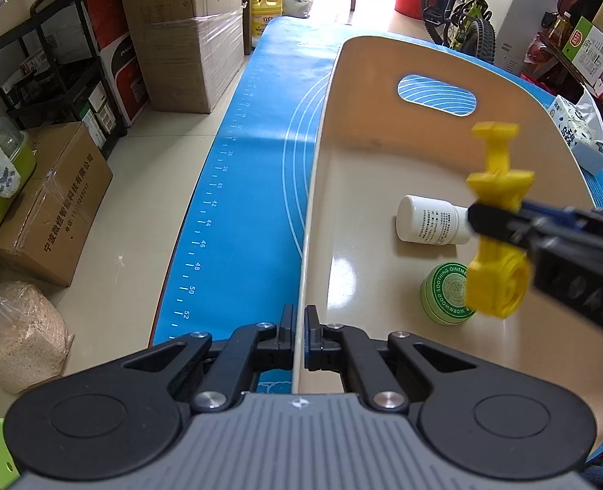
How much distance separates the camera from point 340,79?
0.211m

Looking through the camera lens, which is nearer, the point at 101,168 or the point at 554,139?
the point at 554,139

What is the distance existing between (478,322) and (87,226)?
0.880 meters

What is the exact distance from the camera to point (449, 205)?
0.221 m

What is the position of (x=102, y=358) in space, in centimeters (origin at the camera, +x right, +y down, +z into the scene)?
(-46.9, 27.0, 56.7)

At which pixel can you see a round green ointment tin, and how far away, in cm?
(443, 295), 20.2 cm

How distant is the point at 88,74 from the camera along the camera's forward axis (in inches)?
23.27

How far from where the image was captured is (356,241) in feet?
0.783

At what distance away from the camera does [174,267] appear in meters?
0.222

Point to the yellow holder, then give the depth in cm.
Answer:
(495, 282), 14.3 cm

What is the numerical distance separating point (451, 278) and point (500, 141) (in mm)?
113

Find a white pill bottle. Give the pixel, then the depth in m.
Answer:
(426, 220), 0.216 m

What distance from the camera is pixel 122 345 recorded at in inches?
23.11

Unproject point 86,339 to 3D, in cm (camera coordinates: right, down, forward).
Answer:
(-52.4, 23.2, 58.0)

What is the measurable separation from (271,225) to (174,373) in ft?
0.612

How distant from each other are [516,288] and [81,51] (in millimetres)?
1042

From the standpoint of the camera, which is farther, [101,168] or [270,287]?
[101,168]

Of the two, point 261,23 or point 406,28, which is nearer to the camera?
point 261,23

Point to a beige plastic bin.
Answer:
(325, 144)

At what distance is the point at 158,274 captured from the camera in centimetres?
66.9

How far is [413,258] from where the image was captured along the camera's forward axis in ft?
0.769

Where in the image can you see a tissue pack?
(577, 134)
